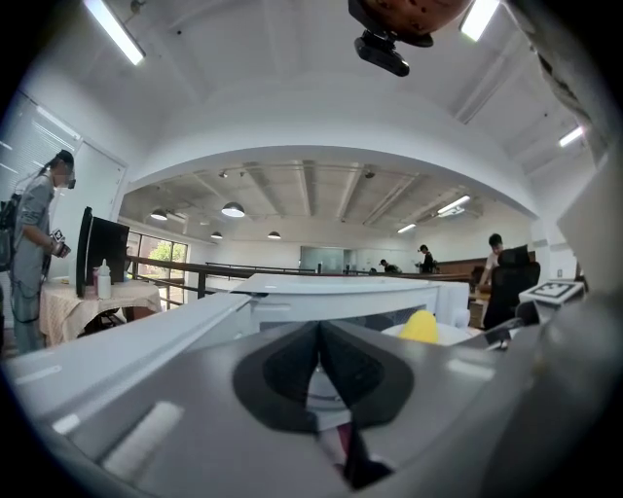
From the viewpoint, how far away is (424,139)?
3.781ft

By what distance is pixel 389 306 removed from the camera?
0.625ft

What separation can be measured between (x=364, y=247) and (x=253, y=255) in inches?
134.91

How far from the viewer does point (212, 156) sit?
1215 mm

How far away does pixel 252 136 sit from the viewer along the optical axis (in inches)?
46.81

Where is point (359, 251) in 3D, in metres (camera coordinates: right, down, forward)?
(1.436, 0.057, 4.460)

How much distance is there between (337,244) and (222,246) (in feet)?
11.836

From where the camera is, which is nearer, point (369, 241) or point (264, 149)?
point (264, 149)

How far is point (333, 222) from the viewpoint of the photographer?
14.810ft

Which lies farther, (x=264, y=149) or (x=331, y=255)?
(x=331, y=255)

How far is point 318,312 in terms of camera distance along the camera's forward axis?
0.156m

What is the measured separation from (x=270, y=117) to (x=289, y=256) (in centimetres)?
347.8

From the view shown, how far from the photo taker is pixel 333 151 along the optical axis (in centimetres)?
121.7

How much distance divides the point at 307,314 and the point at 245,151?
1633 mm

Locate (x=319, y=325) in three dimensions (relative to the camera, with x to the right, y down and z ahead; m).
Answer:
(0.005, 0.056, 0.102)

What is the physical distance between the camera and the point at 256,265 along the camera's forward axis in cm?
420.6

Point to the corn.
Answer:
(421, 327)

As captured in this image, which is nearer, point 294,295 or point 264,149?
point 294,295
